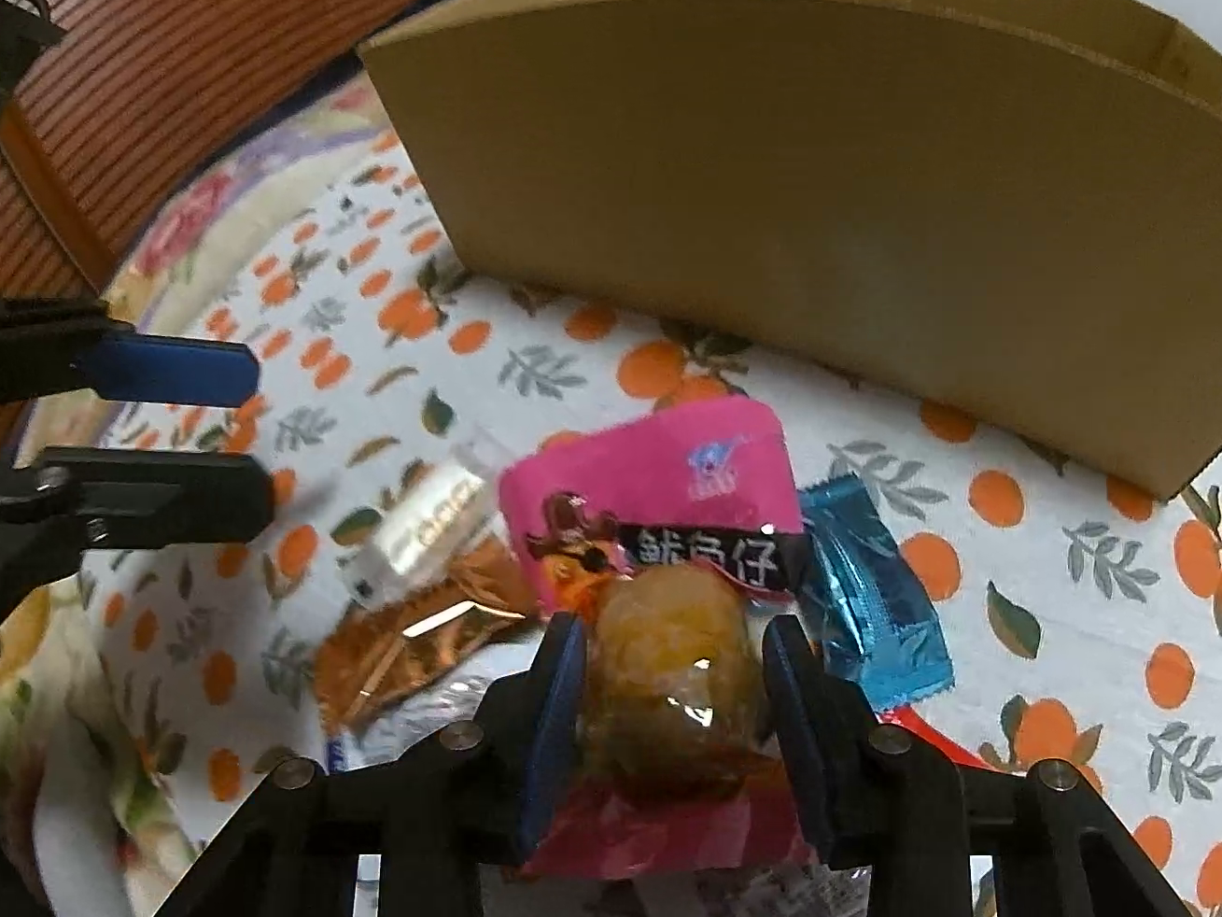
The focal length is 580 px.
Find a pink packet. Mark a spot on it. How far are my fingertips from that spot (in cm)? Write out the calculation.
Where the fingertips would meet: pixel (677, 640), depth: about 12.9 cm
Pink packet: pixel (680, 484), depth: about 13.5 cm
Ahead = object depth - fingertip depth = 13.5 - 12.9 = 0.6 cm
Right of the fingertips: about 0.1 cm
Down from the fingertips: about -3.6 cm
Distance = sqrt(ahead^2 + right^2 + down^2) = sqrt(0.6^2 + 0.1^2 + (-3.6)^2) = 3.7 cm
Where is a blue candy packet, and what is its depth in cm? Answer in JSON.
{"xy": [862, 598], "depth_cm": 12.8}
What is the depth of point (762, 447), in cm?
13.1
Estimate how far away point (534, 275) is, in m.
0.222
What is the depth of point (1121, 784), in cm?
10.3
